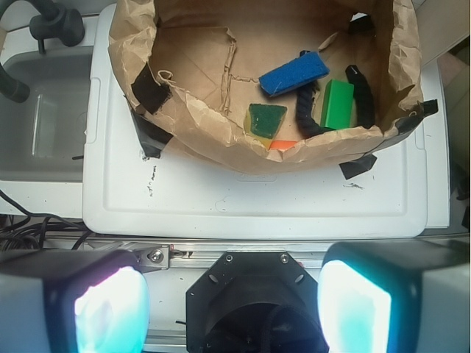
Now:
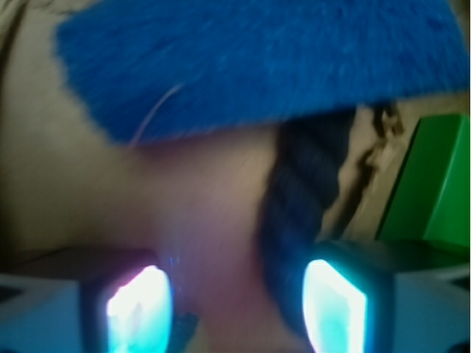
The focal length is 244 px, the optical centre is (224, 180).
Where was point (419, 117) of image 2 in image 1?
[326, 85]
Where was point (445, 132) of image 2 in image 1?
[329, 85]
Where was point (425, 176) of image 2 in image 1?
[327, 97]
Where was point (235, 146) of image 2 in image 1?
[278, 99]
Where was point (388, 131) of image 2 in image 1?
[316, 89]
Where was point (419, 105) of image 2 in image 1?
[325, 82]
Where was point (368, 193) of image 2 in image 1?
[313, 104]
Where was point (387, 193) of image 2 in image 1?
[321, 105]
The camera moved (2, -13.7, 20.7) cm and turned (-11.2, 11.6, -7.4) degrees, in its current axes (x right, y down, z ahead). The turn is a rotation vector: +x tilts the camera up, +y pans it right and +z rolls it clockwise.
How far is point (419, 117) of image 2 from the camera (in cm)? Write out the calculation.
In image 1: (326, 85)
Lens distortion: too large to triangulate
Depth: about 7.2 cm
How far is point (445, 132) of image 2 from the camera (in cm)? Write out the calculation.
In image 1: (329, 85)
Lens distortion: too large to triangulate
Depth: about 6.3 cm
